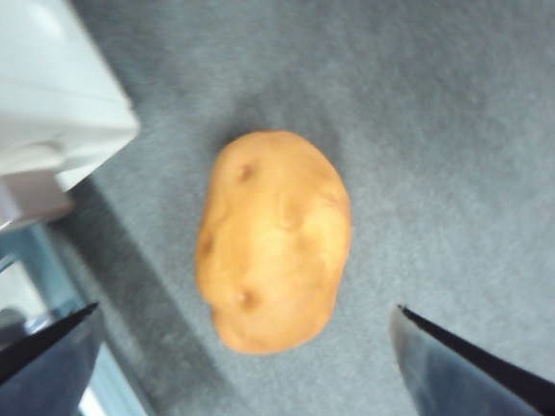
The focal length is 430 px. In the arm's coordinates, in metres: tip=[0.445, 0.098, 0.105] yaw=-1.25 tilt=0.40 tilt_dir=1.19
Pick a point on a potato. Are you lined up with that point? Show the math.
Potato: pixel (272, 240)
Where the gripper would land: (279, 288)
Error right in the picture ≈ -0.003 m
Error up in the picture ≈ 0.018 m
Picture right, in the arm's axes = (cos(yaw), sin(yaw)) = (cos(-1.25), sin(-1.25)) = (0.315, -0.949)
Picture up, in the arm's axes = (-sin(yaw), cos(yaw)) = (0.949, 0.315)
Move = error right * picture right + error up * picture up = -0.003 * (0.315, -0.949) + 0.018 * (0.949, 0.315) = (0.016, 0.009) m
Goal = tip + move = (0.445, 0.098) + (0.016, 0.009) = (0.461, 0.107) m
Length of the move = sqrt(0.016^2 + 0.009^2) = 0.018 m
Lined up (within 0.02 m)? 0.018 < 0.02, so yes
